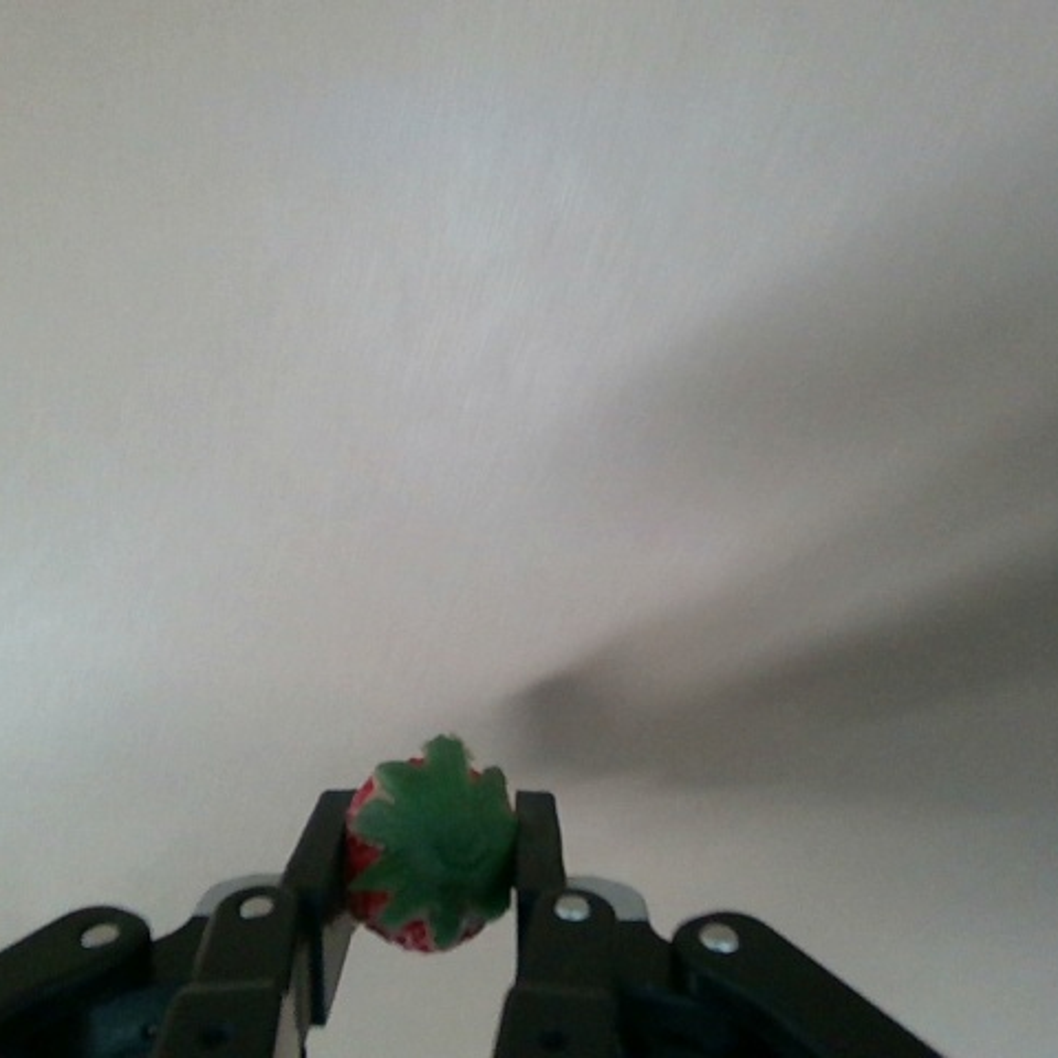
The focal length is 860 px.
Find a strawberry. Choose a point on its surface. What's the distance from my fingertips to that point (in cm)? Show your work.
Where the fingertips would meet: at (440, 843), depth ≈ 16.4 cm
Strawberry: at (428, 851), depth ≈ 13.7 cm
Ahead = object depth - fingertip depth = 13.7 - 16.4 = -2.7 cm
Right of the fingertips ≈ 0.0 cm
Down from the fingertips ≈ -0.8 cm
Distance = √(ahead² + right² + down²) = √((-2.7)² + 0.0² + (-0.8)²) = 2.8 cm
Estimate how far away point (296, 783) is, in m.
0.23
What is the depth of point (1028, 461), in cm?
15.7
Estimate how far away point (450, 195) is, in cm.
17.8
